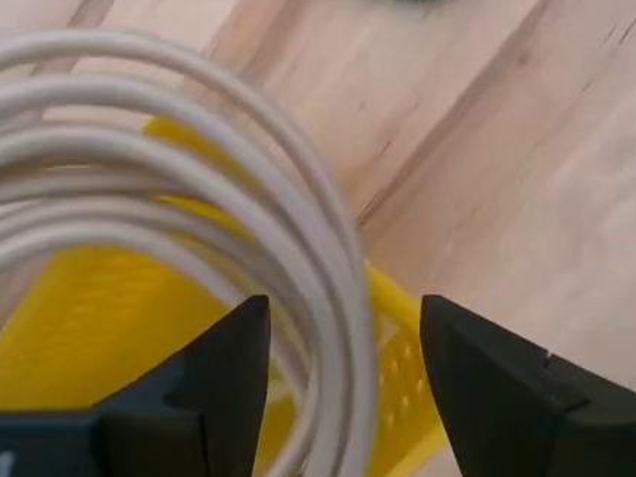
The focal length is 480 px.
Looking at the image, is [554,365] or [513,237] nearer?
[554,365]

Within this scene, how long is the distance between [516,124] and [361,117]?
0.195ft

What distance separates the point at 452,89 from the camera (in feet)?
0.610

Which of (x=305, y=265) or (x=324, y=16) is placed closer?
(x=305, y=265)

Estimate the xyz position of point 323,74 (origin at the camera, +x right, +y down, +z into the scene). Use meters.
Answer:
(0.002, -0.066, 0.192)

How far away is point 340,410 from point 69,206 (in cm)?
8.5

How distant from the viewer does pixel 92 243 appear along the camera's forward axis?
0.120 meters

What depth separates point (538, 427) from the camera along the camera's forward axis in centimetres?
6.4

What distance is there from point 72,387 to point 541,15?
229 millimetres

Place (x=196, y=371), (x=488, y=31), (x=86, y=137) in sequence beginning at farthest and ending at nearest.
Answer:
1. (x=488, y=31)
2. (x=86, y=137)
3. (x=196, y=371)

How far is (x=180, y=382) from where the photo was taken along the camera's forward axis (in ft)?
0.215

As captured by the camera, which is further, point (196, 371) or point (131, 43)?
point (131, 43)

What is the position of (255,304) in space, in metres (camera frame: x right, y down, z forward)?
(-0.013, 0.014, 0.099)

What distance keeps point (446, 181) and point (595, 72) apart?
0.219 feet

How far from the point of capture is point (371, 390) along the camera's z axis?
12.2 cm

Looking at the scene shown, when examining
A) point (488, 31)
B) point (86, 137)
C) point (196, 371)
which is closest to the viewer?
point (196, 371)

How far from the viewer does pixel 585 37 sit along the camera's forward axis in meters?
0.178

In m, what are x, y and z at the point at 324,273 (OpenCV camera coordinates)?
(0.002, 0.009, 0.118)

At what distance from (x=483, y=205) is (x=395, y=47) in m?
0.071

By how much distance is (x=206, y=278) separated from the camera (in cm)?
12.3

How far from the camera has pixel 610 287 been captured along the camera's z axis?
0.187 meters

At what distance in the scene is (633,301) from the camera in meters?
0.187

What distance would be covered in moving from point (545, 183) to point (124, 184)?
153 mm
